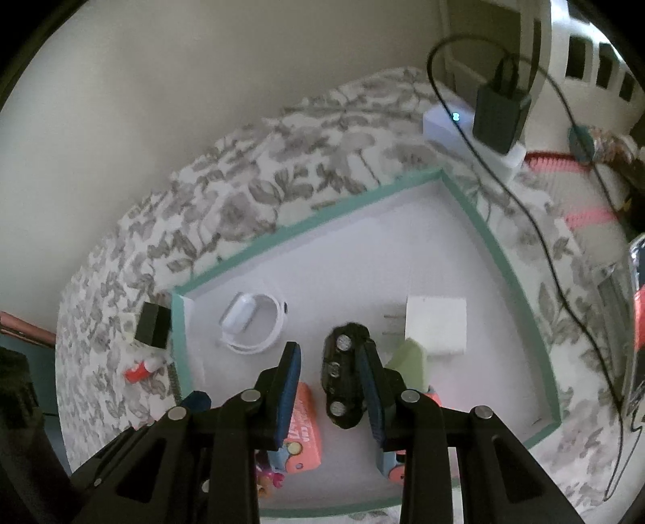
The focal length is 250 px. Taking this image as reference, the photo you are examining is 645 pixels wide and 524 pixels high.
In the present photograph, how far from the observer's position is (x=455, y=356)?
0.16 meters

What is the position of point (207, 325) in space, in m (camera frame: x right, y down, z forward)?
(-0.125, 0.043, 0.236)

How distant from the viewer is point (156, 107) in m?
0.28

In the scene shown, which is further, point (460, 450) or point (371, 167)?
point (371, 167)

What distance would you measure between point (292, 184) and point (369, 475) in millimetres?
291

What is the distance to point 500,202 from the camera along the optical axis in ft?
0.61

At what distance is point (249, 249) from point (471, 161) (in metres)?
0.24

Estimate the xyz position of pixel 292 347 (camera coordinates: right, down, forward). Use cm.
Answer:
(-1.6, 2.9, 11.2)

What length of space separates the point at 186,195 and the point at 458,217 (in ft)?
1.23

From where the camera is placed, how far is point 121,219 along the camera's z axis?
416 mm

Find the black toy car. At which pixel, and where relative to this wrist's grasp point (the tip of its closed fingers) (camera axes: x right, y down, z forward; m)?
(342, 379), offset (0.009, 0.024, 0.021)

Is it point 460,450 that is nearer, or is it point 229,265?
point 460,450

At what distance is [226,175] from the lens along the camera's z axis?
310 millimetres

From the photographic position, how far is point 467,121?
18.9 centimetres

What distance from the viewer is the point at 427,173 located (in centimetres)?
18.5

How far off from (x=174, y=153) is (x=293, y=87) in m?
0.26

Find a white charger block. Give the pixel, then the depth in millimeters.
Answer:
[435,327], 148 millimeters

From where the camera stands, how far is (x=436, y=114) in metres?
0.21
